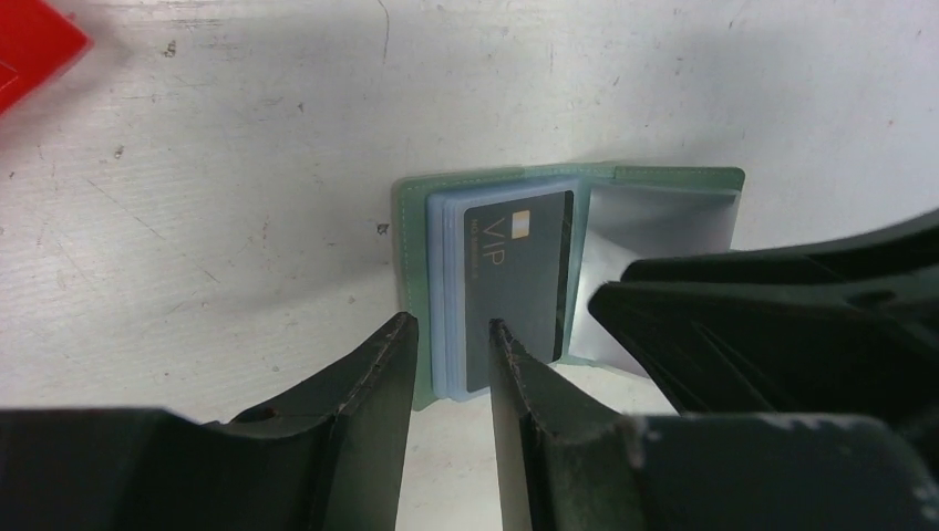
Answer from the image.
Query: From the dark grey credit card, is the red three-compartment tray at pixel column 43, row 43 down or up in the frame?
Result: up
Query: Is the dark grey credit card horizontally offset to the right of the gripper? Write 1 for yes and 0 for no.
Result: 1
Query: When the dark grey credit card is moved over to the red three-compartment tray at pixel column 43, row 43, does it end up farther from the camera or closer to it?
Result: closer
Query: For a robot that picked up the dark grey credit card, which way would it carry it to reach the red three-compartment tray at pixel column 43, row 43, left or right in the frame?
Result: left
